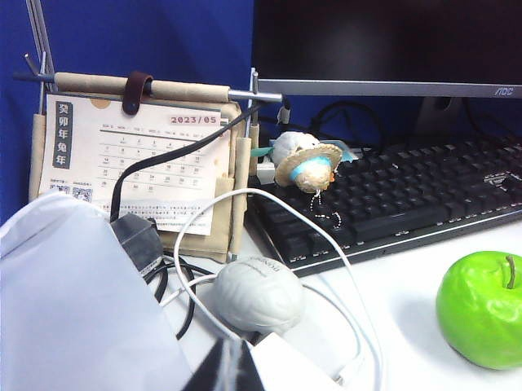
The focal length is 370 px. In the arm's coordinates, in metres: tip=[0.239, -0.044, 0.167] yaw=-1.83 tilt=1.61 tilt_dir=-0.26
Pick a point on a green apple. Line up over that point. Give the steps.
Green apple: pixel (479, 296)
Where the gripper would land: below the picture
Gap right in the picture ≈ 0.154 m
Gap up in the picture ≈ 0.127 m
Picture right, in the arm's axes = (cos(yaw), sin(yaw)) = (cos(-1.83), sin(-1.83)) = (-0.256, -0.967)
Picture up, in the arm's axes = (-sin(yaw), cos(yaw)) = (0.967, -0.256)
Move = gap right · picture right + gap up · picture up = 0.154 · (-0.256, -0.967) + 0.127 · (0.967, -0.256) = (0.083, -0.181) m
New position = tip + move = (0.239, -0.044) + (0.083, -0.181) = (0.322, -0.225) m
Length of the move = √(0.083² + (-0.181)²) = 0.199 m
Lined up to begin with (within 0.02 m)? 0.199 ≥ 0.02, so no
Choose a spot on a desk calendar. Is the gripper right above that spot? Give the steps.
Desk calendar: pixel (93, 140)
Where the gripper would land: below the picture
Gap right in the picture ≈ -0.150 m
Gap up in the picture ≈ 0.258 m
Picture right, in the arm's axes = (cos(yaw), sin(yaw)) = (cos(-1.83), sin(-1.83)) = (-0.256, -0.967)
Picture up, in the arm's axes = (-sin(yaw), cos(yaw)) = (0.967, -0.256)
Move = gap right · picture right + gap up · picture up = -0.150 · (-0.256, -0.967) + 0.258 · (0.967, -0.256) = (0.288, 0.079) m
New position = tip + move = (0.239, -0.044) + (0.288, 0.079) = (0.527, 0.035) m
Length of the move = √(0.288² + 0.079²) = 0.299 m
Lined up (within 0.02 m)? 0.299 ≥ 0.02, so no
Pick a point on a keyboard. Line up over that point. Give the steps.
Keyboard: pixel (395, 201)
Where the gripper would land: below the picture
Gap right in the picture ≈ 0.150 m
Gap up in the picture ≈ 0.291 m
Picture right, in the arm's axes = (cos(yaw), sin(yaw)) = (cos(-1.83), sin(-1.83)) = (-0.256, -0.967)
Picture up, in the arm's axes = (-sin(yaw), cos(yaw)) = (0.967, -0.256)
Move = gap right · picture right + gap up · picture up = 0.150 · (-0.256, -0.967) + 0.291 · (0.967, -0.256) = (0.243, -0.220) m
New position = tip + move = (0.239, -0.044) + (0.243, -0.220) = (0.482, -0.264) m
Length of the move = √(0.243² + (-0.220)²) = 0.328 m
Lined up to begin with (within 0.02 m)? 0.328 ≥ 0.02, so no
